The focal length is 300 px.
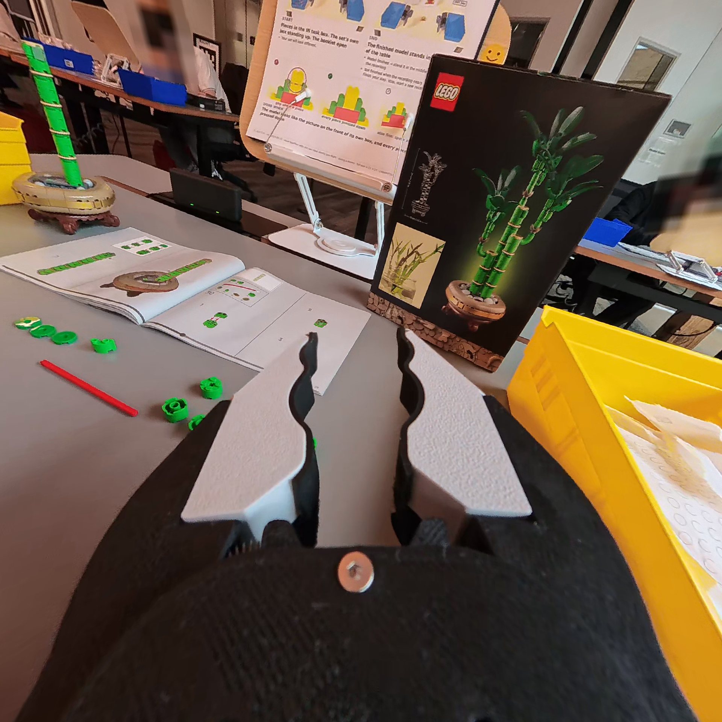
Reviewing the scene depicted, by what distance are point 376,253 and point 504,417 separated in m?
0.54

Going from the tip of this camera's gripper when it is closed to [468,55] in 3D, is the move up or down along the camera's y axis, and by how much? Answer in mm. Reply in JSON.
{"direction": "up", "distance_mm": 350}

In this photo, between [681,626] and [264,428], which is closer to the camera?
[264,428]

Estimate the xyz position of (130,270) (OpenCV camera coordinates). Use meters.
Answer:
(-0.278, -0.110, 0.365)

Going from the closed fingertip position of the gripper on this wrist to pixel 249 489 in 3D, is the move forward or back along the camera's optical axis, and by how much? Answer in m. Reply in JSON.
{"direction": "back", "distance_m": 0.086}

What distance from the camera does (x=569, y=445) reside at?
204 mm

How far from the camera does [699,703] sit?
9.8cm

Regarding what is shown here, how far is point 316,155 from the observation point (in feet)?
1.42

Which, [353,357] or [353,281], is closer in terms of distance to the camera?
[353,357]

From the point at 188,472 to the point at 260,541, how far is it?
0.92 inches

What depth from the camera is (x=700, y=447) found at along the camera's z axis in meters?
0.23

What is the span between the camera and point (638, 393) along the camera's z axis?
0.31 meters

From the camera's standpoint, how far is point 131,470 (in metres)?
0.19

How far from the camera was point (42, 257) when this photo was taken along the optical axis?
1.140 ft

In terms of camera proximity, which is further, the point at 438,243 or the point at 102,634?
the point at 438,243

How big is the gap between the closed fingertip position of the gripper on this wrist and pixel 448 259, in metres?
0.23

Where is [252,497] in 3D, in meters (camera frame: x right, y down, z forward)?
(-0.023, 0.030, 0.066)

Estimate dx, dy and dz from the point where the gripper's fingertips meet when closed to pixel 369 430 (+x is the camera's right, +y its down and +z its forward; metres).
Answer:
(0.009, 0.073, 0.109)

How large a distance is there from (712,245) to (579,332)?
1.71 m

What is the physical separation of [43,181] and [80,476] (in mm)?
422

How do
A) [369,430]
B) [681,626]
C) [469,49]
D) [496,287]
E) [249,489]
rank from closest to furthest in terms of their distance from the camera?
1. [249,489]
2. [681,626]
3. [369,430]
4. [496,287]
5. [469,49]

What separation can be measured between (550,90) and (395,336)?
0.26 meters

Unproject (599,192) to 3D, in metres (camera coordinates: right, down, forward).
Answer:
(0.200, -0.141, 0.254)

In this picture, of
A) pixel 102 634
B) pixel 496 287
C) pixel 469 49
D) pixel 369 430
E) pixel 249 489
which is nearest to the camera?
pixel 102 634

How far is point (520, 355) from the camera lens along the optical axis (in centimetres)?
42.0

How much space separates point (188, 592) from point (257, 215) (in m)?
0.71

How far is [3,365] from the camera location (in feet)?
0.76
